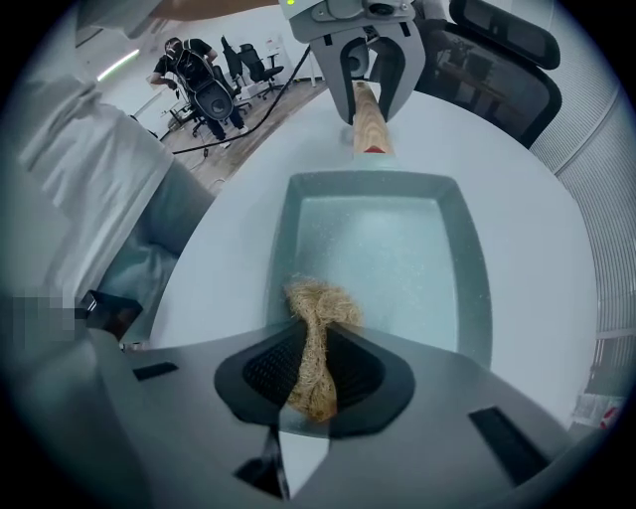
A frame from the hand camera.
[INFO] point (365, 142) distance to camera: 4.6 inches.
[INFO] point (298, 204) observed depth: 5.6 inches.
[INFO] far object point (310, 207) vs point (359, 355): Point (310, 207).
[INFO] distance from camera to point (200, 169): 56.1 inches.
[INFO] point-to-point distance point (310, 207)–point (365, 142): 3.2 inches.
[INFO] point (201, 284) z-depth: 5.6 inches.
[INFO] point (366, 230) range from camera: 5.2 inches.
